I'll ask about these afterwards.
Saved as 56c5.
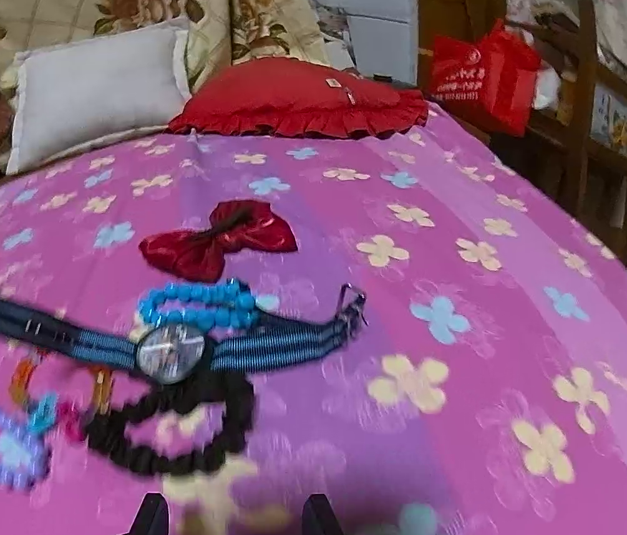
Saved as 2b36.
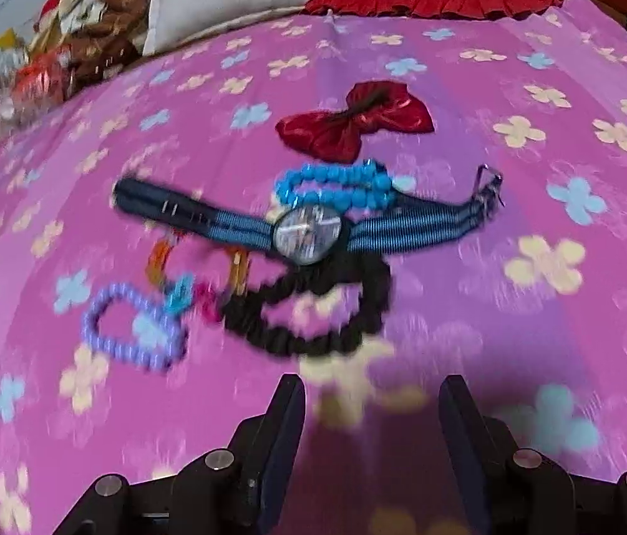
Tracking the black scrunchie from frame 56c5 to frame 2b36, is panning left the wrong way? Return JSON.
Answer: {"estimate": "yes"}
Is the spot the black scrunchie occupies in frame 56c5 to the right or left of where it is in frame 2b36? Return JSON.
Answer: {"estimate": "left"}
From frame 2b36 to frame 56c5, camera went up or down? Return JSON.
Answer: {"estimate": "up"}
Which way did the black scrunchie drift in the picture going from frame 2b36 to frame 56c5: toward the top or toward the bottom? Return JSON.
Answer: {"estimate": "toward the bottom"}
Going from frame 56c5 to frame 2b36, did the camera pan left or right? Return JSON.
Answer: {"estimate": "left"}
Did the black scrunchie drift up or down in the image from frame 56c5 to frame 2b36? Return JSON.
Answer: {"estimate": "up"}
